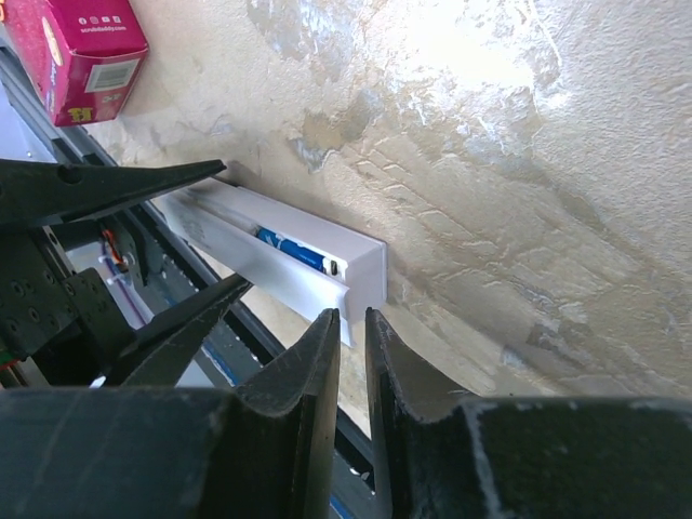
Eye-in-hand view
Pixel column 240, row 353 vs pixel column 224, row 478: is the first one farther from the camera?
yes

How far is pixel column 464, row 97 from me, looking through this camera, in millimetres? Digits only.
117

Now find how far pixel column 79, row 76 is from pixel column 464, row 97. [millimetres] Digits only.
224

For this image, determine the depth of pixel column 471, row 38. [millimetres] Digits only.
109

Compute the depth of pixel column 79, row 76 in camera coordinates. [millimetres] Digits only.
233

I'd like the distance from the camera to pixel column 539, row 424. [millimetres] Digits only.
32

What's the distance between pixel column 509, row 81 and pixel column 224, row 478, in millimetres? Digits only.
108

